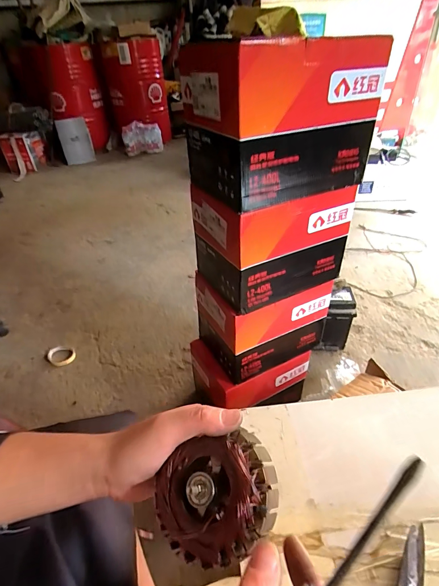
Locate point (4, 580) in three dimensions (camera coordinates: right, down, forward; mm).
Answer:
(-179, 238, 270)

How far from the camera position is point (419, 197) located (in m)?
1.796

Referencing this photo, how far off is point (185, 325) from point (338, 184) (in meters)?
0.793

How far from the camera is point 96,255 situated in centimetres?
164.6

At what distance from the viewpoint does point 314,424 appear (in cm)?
38.2

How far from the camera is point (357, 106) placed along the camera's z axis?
0.459m

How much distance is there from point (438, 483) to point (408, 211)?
5.739ft

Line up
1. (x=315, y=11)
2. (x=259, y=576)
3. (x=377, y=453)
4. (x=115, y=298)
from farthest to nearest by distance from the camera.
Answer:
(x=315, y=11), (x=115, y=298), (x=377, y=453), (x=259, y=576)

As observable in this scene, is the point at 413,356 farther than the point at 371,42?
Yes

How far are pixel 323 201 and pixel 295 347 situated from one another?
350 millimetres

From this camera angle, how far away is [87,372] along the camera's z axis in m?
1.044

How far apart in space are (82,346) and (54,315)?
278 millimetres

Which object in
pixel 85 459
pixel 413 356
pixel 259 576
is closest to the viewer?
pixel 259 576

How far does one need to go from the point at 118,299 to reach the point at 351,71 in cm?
113.2

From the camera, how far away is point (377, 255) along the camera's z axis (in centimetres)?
143.8

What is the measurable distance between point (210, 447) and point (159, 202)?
202.0 cm

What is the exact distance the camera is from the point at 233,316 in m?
0.612

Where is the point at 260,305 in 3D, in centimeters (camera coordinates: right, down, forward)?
(7.6, 2.3, 61.0)

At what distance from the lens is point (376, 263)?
4.549 ft

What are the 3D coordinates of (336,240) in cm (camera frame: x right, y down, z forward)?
(22.3, -10.0, 62.1)

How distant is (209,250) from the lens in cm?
63.1

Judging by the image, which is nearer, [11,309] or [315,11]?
[11,309]

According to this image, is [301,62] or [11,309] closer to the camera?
[301,62]
